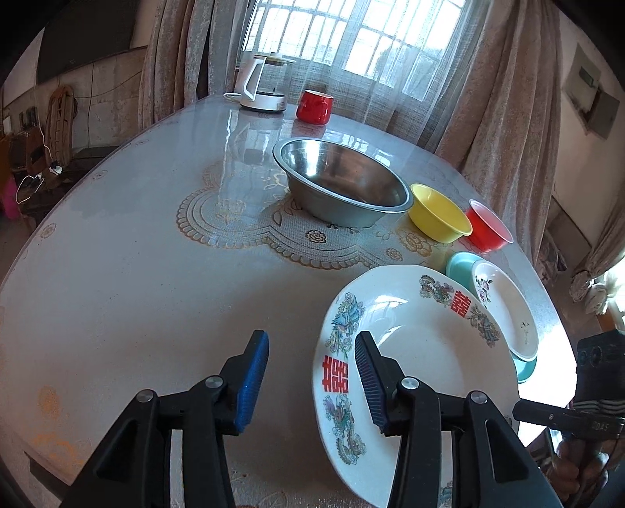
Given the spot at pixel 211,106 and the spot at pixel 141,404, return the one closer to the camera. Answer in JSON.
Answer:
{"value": "spot at pixel 141,404"}
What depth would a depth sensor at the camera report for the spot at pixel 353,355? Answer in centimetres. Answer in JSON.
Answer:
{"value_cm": 14.2}
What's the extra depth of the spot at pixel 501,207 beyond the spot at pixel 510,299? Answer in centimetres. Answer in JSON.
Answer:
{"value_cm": 59.4}
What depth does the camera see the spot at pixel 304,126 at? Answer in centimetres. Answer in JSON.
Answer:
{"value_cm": 51.9}
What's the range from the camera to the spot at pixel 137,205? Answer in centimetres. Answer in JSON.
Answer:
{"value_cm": 20.6}
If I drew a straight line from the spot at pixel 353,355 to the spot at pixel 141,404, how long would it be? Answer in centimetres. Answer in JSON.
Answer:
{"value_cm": 12.0}
